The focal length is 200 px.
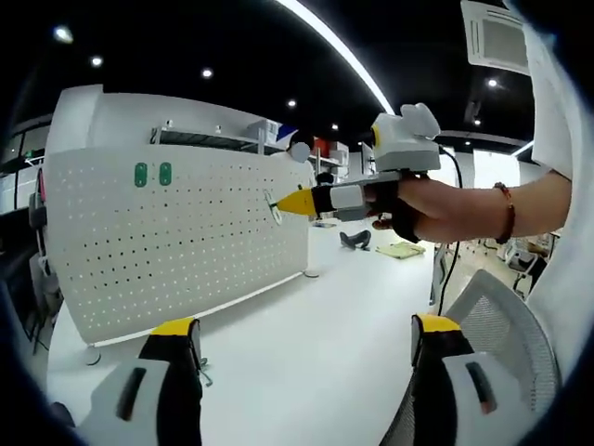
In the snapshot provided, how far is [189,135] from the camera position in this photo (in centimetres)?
186.5

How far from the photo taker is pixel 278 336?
0.34 m

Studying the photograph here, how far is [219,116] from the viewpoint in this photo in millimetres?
2624

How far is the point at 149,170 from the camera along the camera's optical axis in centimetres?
26.7

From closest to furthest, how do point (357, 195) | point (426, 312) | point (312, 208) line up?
point (357, 195)
point (312, 208)
point (426, 312)

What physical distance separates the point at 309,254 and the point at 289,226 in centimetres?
34.2

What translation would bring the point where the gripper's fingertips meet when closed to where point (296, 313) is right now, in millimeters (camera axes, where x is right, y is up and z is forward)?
(-10, -149, 303)

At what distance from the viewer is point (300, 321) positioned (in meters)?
0.40

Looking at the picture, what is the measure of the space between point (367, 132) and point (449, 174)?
2.70 meters

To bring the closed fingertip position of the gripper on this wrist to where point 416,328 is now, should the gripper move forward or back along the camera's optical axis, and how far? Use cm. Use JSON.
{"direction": "back", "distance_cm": 4.0}

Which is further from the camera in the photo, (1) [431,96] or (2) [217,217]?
(1) [431,96]

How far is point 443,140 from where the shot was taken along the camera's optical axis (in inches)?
161.14

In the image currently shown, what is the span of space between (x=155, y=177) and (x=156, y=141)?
1.90 metres

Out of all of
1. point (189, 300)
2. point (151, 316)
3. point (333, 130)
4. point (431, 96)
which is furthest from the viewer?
point (333, 130)

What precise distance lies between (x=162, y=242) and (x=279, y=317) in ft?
0.97

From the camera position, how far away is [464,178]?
391.6 cm

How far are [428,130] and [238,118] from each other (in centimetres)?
351.4

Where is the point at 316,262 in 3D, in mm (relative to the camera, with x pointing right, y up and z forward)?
(58, -140, 789)

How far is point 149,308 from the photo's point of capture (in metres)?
0.28

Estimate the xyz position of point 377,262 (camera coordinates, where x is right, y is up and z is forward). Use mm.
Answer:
(314, -144, 768)

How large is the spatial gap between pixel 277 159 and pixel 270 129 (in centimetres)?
273.6

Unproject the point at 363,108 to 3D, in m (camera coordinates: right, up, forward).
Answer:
(1.350, 2.622, 3.586)

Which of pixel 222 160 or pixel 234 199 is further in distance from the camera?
pixel 234 199

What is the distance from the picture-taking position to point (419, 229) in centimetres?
18.9

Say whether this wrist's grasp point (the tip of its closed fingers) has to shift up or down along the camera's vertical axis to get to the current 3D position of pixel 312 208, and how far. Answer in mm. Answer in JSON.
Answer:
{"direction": "up", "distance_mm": 70}

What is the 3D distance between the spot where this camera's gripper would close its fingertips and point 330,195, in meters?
0.10

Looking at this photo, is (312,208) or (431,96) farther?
(431,96)
